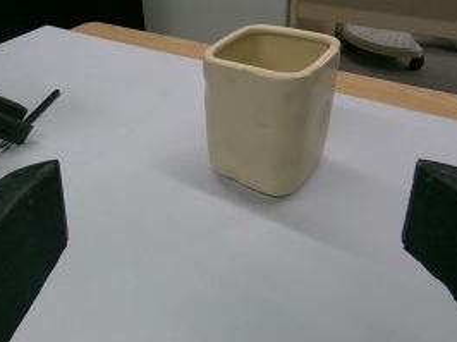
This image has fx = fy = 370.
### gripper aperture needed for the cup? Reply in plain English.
3.8 inches wide.

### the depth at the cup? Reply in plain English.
9.6 inches.

